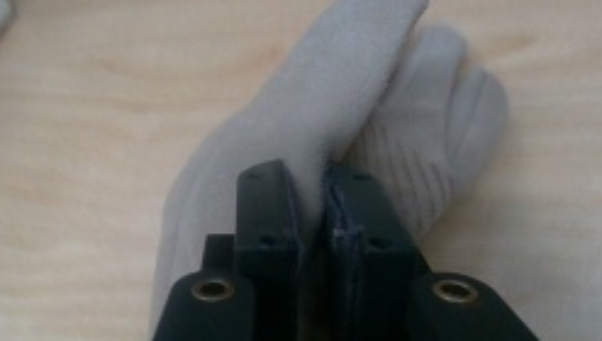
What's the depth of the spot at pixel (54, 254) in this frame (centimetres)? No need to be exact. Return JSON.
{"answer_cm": 19}
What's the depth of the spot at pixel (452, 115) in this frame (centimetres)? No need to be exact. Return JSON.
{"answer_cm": 14}
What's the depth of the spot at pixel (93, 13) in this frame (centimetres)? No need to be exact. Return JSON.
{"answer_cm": 27}
